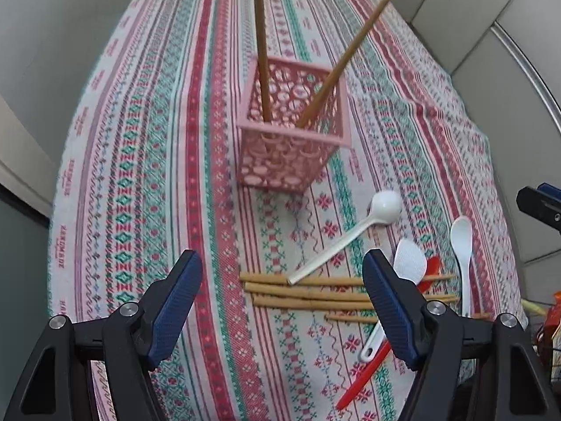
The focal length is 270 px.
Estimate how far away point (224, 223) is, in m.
0.239
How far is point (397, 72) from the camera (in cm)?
40.0
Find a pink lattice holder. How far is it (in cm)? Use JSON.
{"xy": [281, 157], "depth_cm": 20.6}
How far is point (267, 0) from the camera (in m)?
0.424
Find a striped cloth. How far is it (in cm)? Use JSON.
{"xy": [251, 382], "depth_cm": 18.2}
